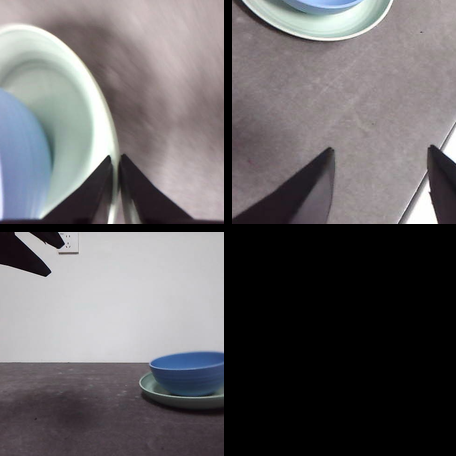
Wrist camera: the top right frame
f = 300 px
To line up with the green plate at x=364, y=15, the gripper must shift left.
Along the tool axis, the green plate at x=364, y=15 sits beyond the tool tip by 291 mm.
